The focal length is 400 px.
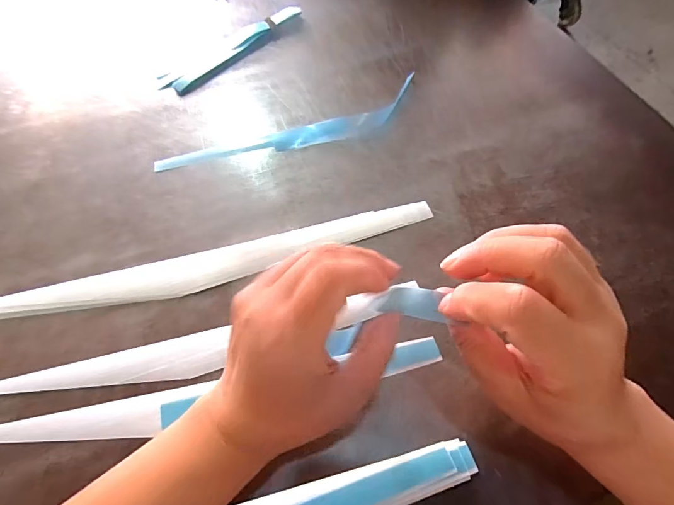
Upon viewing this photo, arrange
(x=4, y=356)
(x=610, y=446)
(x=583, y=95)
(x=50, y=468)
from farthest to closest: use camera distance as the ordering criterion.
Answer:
(x=583, y=95) > (x=4, y=356) > (x=50, y=468) > (x=610, y=446)

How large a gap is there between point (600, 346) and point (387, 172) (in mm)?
282

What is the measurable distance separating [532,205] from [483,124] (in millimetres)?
112

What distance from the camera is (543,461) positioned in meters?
0.277

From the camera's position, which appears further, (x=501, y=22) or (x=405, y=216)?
(x=501, y=22)

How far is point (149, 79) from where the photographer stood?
502mm

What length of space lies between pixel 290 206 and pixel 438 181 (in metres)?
0.150

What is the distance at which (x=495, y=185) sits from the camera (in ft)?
1.322

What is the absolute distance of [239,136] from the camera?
0.447 m

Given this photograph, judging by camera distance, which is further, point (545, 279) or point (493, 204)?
point (493, 204)

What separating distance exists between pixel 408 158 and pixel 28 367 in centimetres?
38.4

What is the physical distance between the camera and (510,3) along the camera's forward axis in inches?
22.97

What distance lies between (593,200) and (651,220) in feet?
0.171

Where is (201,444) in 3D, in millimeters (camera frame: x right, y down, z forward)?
(-71, 101, 212)

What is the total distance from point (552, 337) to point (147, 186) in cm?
38.5

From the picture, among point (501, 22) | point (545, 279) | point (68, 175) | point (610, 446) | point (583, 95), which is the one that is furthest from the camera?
point (501, 22)

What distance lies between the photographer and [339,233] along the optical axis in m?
0.374

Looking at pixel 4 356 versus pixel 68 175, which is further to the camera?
pixel 68 175

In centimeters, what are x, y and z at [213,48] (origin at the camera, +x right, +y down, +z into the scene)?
(-16.4, -27.1, 53.7)

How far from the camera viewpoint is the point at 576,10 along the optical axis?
6.274 feet

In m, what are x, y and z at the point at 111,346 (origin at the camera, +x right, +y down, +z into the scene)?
(-0.183, 0.076, 0.327)

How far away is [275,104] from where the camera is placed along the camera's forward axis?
47.4 centimetres

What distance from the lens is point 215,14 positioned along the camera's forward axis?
58.2 cm
